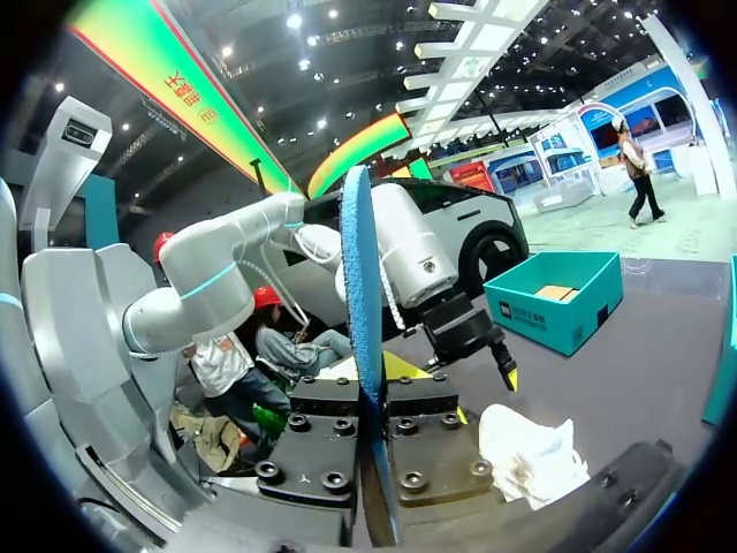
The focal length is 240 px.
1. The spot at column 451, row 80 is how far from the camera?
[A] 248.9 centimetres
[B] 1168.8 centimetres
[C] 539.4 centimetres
[C] 539.4 centimetres
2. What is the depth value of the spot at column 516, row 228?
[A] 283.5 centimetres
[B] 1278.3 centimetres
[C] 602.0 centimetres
[A] 283.5 centimetres
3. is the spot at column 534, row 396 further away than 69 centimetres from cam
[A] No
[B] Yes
[A] No
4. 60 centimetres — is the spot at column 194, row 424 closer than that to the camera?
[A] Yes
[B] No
[B] No
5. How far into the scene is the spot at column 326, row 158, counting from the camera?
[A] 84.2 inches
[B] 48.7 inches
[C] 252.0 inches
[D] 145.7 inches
[C] 252.0 inches
